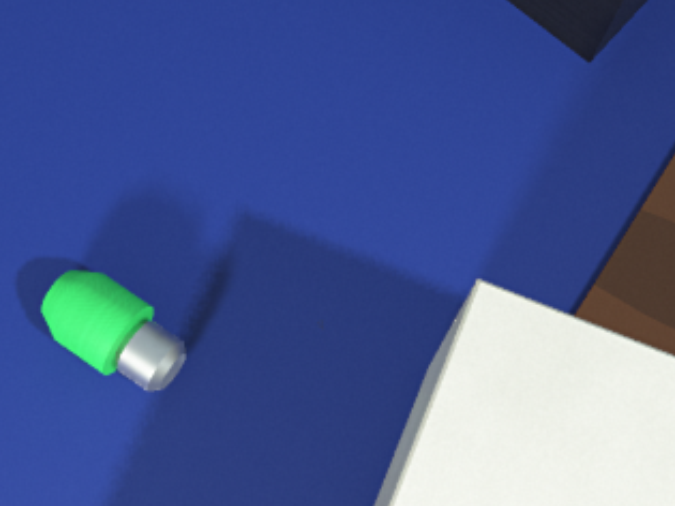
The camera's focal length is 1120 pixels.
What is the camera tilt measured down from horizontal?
About 69°
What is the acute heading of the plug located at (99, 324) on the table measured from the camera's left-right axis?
About 34°
